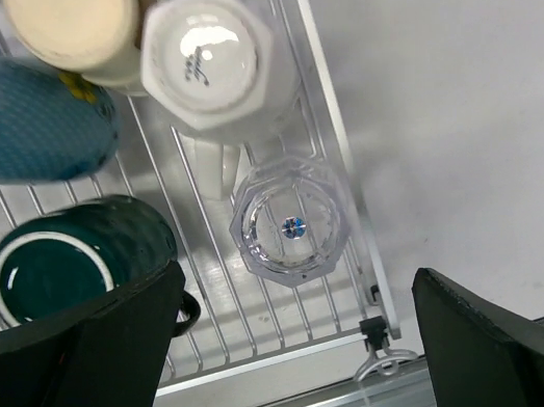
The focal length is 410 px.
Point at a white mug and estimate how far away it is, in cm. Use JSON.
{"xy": [218, 68], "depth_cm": 18.2}
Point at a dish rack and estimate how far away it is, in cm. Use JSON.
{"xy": [256, 324], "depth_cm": 38.0}
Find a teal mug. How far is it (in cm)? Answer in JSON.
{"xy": [76, 253], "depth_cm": 22.5}
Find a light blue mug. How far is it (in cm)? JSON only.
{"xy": [50, 124], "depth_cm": 22.5}
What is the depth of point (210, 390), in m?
0.393
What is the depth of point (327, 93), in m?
0.247
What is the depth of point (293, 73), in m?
0.207
